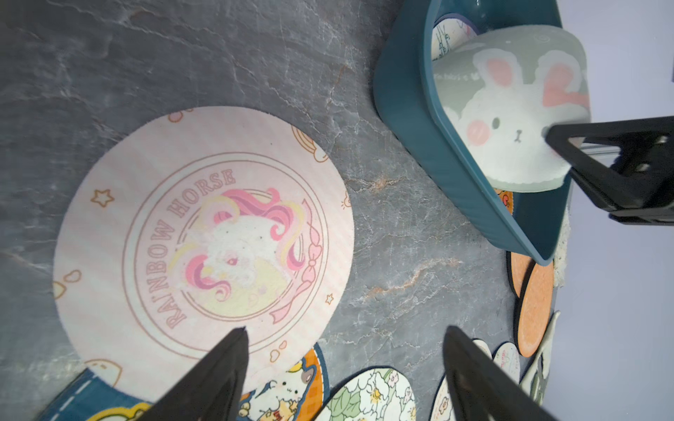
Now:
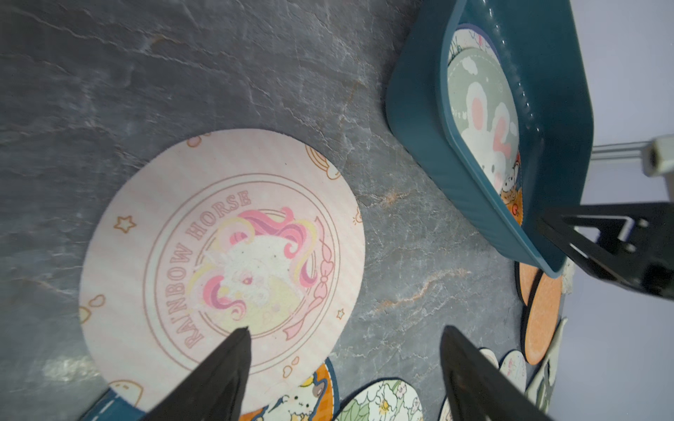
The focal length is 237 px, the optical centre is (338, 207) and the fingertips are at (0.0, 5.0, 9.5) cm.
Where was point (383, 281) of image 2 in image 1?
[373, 267]
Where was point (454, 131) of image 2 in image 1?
[443, 118]
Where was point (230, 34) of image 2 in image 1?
[212, 10]
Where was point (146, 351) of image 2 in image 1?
[124, 329]
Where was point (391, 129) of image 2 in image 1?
[379, 114]
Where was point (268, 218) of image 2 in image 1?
[253, 198]
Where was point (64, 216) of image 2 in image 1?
[37, 187]
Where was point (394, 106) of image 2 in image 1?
[381, 90]
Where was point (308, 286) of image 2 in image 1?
[296, 269]
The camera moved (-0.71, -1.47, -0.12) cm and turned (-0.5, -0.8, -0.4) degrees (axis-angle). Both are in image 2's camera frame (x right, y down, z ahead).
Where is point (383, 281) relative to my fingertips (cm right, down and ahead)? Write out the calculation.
Match in image 1: (373, 267)
Lens distortion: small, but non-square pixels can throw off triangulation
Depth ≈ 23.2 cm
Right of the camera ≈ 4.3 cm
Down from the camera ≈ 6.8 cm
Offset = (right, down, depth) - fingertips = (4.3, 6.8, 23.2) - (0.0, 5.0, 9.5) = (4.3, 1.8, 13.7) cm
Would closing now pinch that exact spot? no
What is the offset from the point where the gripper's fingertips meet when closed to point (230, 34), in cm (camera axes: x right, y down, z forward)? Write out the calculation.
Match in image 1: (212, 10)
Lens distortion: small
Without the rotation = (212, 10) rotated by (0.5, 0.8, 0.4) degrees = (217, 7)
Shift in y = 7 - 34 = -27 px
Pixels from centre = 7 - 207 = -200 px
Depth = (focal length × move down - pixels from centre × move ahead) / shift = (237 × (-1.47) - (-200) × (-0.12)) / (-27) = (-348.39 - 24) / (-27) = -372.39 / (-27) = 13.8 cm
Right of the camera ≈ -6.4 cm
Down from the camera ≈ -9.5 cm
Offset = (right, down, depth) - fingertips = (-6.4, -9.5, 13.8) - (0.0, 5.0, 9.5) = (-6.4, -14.5, 4.3) cm
Would closing now pinch that exact spot? no
